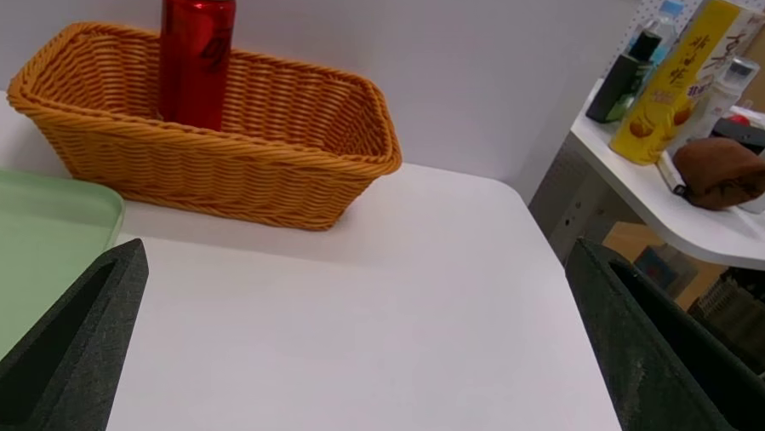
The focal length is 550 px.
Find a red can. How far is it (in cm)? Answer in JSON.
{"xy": [196, 51], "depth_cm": 42.2}
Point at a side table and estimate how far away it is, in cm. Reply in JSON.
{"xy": [694, 234], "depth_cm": 62.8}
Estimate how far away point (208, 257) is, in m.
0.422
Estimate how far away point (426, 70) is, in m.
0.556
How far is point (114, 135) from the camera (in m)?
0.380
